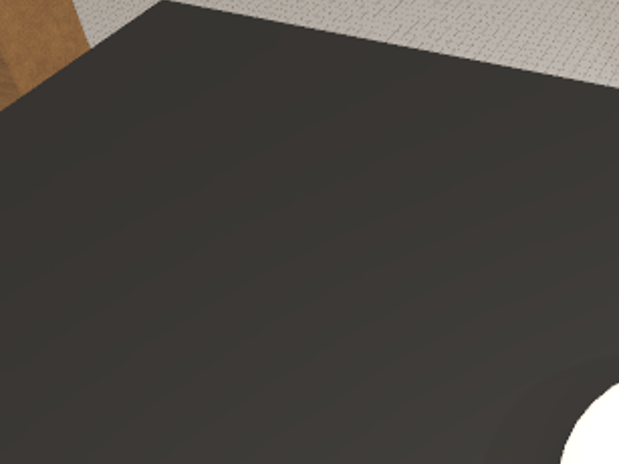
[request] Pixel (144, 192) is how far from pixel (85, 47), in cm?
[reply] Best guess: 167.1 cm.
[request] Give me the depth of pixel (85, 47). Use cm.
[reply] It's about 228.4 cm away.
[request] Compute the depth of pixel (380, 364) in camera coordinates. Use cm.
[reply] Pixel (380, 364) sits about 54.6 cm away.
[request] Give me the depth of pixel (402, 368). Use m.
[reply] Pixel (402, 368) sits about 0.540 m away.
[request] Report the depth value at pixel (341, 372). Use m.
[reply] That's 0.546 m.
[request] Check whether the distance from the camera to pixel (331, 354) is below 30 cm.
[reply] No.
